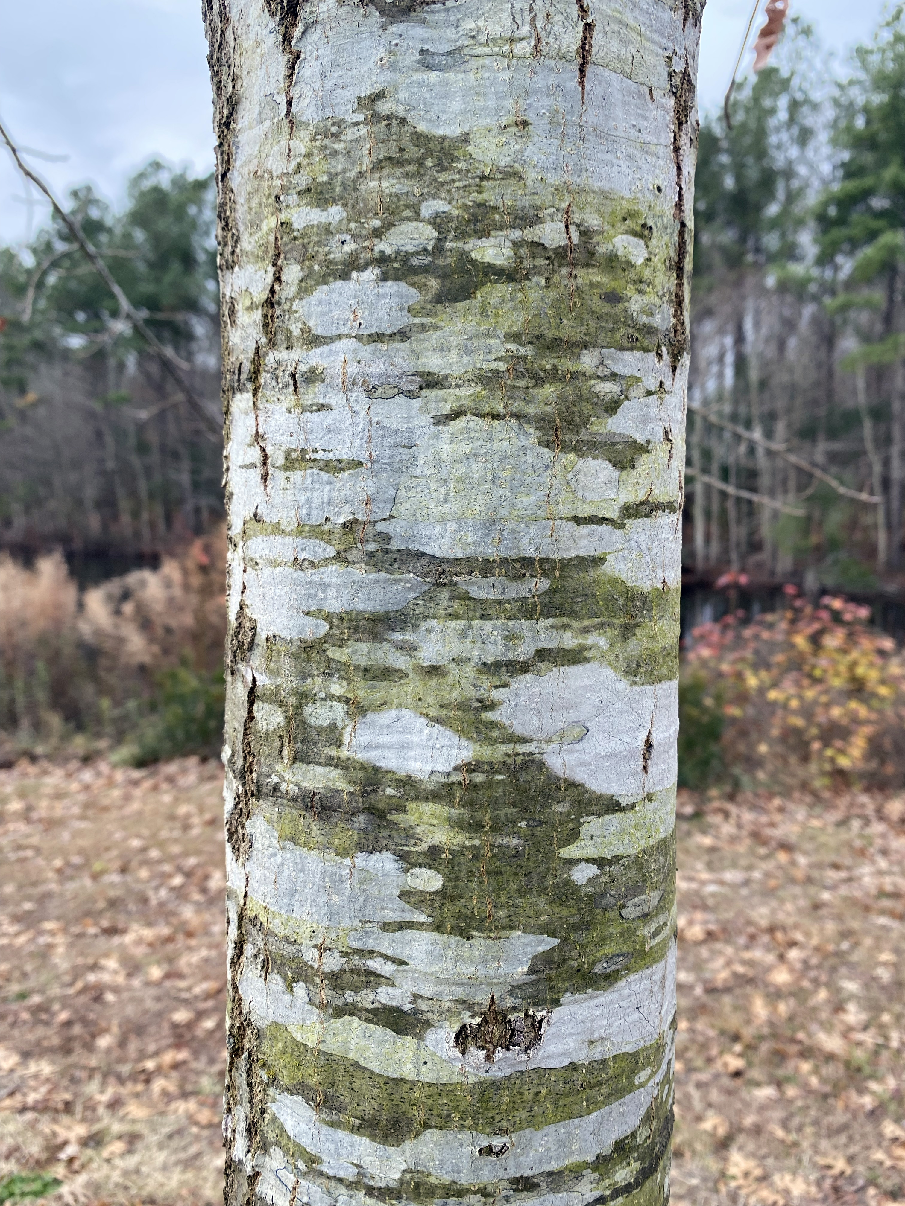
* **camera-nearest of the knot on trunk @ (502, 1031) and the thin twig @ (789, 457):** knot on trunk
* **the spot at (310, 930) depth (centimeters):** 40.0
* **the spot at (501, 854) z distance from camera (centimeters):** 38.4
